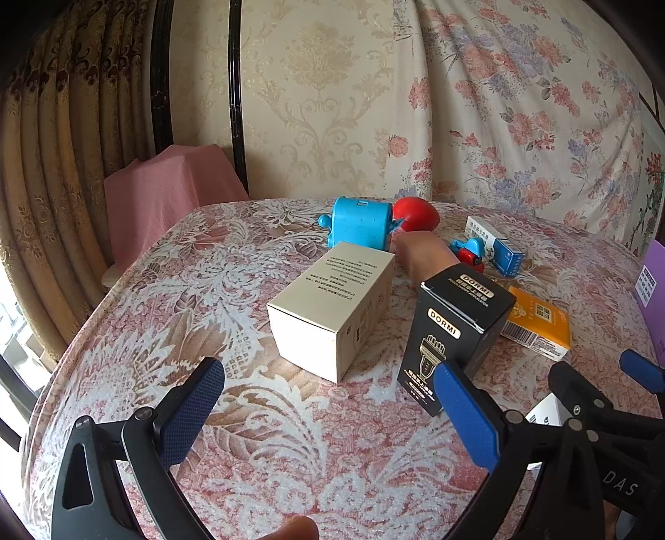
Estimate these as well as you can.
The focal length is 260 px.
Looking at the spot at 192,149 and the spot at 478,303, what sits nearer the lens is the spot at 478,303.
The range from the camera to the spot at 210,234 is 364 mm.
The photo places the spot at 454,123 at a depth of 531 mm.
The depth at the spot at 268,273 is 271 mm.
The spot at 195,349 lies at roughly 187 mm from the camera.
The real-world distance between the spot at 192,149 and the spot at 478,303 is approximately 729 mm.
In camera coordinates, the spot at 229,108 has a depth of 625 mm.
